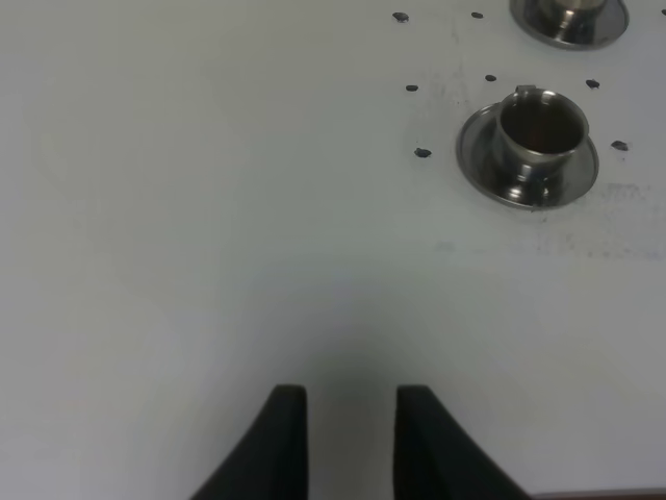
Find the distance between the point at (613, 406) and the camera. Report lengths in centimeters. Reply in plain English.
The point at (613, 406) sits about 32.5 centimetres away.

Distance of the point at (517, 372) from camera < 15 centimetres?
nope

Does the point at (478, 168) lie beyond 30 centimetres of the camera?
yep

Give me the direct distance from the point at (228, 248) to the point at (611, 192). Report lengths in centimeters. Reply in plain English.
My estimate is 24.4 centimetres.

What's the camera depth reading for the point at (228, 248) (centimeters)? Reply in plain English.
Approximately 36.9 centimetres.

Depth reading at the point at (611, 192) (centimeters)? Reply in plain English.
40.7 centimetres or so.

